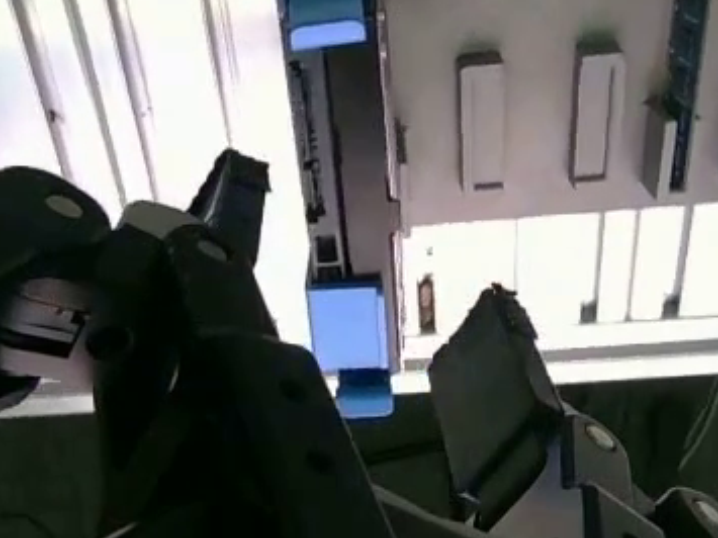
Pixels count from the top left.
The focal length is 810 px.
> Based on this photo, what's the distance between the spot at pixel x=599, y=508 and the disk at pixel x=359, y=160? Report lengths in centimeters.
Around 11.9 cm.
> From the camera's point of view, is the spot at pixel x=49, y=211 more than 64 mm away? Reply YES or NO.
YES
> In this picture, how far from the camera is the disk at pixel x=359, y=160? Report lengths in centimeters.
19.8 cm or so.
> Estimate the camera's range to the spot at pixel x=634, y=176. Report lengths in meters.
I'd estimate 0.358 m.
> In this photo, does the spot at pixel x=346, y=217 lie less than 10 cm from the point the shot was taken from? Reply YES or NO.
NO
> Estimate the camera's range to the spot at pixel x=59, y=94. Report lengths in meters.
Approximately 0.351 m.
